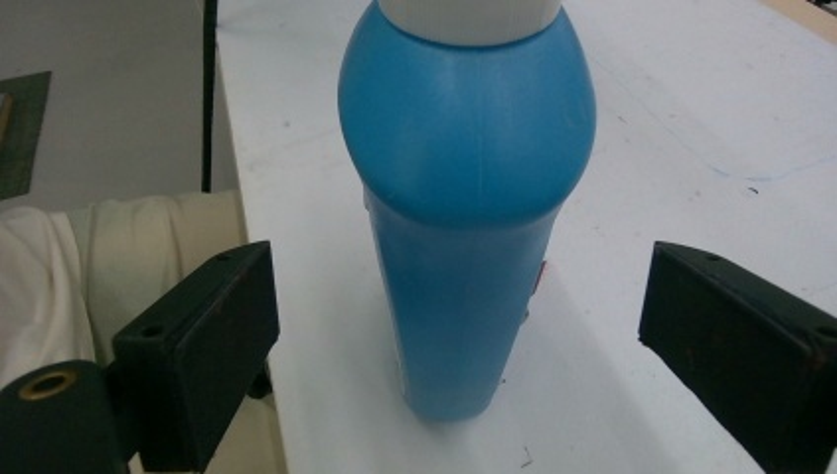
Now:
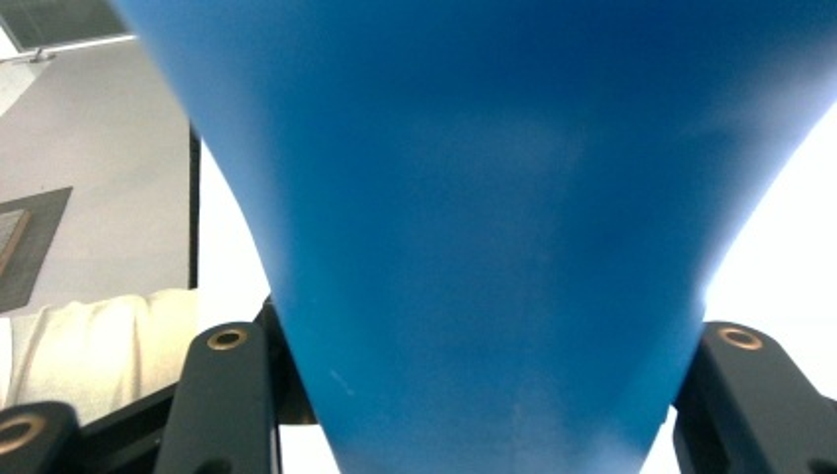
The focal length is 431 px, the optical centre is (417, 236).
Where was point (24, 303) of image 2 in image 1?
[25, 190]
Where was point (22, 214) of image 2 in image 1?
[4, 99]
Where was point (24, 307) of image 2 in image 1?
[27, 194]
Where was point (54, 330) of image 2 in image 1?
[105, 225]
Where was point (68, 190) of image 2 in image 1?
[46, 75]
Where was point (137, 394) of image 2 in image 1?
[180, 278]
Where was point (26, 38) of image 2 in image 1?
out of view
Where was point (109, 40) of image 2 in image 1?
out of view
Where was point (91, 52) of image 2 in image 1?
out of view
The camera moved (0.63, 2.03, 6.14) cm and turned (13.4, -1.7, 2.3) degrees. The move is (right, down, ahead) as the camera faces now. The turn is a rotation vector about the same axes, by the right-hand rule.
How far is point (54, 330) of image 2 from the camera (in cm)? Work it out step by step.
Same point in image 1: (105, 225)
Lens distortion: small
Without the rotation = (105, 225) rotated by (-13.4, 1.7, -2.3) degrees = (119, 339)
Disparity in x = 119 − 54 = 65 px
Pixels from centre = 119 − 417 = -298 px
Depth = (focal length × move right − pixels from centre × move ahead) ÷ disparity = (431 × 0.63 − (-298) × 6.14) ÷ 65 = (271.53 − (-1829.72)) ÷ 65 = 2101.25 ÷ 65 = 32.3 cm
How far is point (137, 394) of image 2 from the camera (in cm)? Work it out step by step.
Same point in image 1: (180, 278)
Lens distortion: small
Without the rotation = (180, 278) rotated by (-13.4, 1.7, -2.3) degrees = (188, 392)
Disparity in x = 188 − 137 = 51 px
Pixels from centre = 188 − 417 = -229 px
Depth = (focal length × move right − pixels from centre × move ahead) ÷ disparity = (431 × 0.63 − (-229) × 6.14) ÷ 51 = (271.53 − (-1406.06)) ÷ 51 = 1677.59 ÷ 51 = 32.9 cm
